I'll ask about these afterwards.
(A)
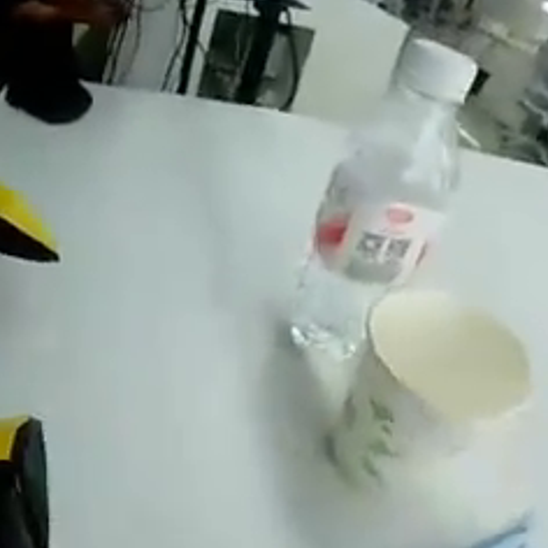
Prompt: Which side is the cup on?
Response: Right

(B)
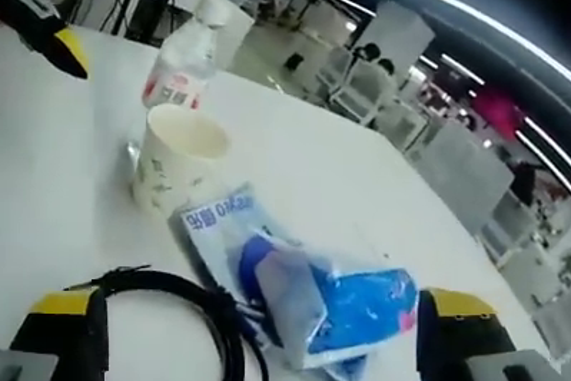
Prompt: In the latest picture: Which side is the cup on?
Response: Left

